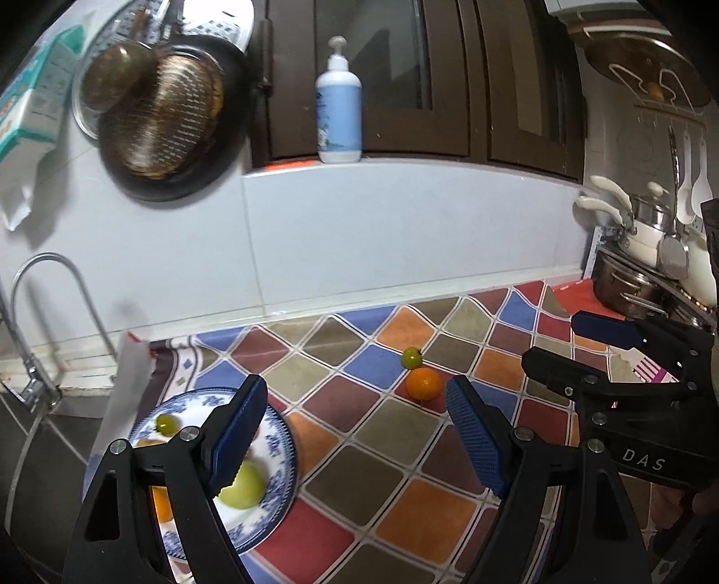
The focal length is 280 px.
**Question:** How wide must the gripper open to fit around the orange at (423, 382)? [cm] Return JSON.
**Answer:** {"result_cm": 3.7}

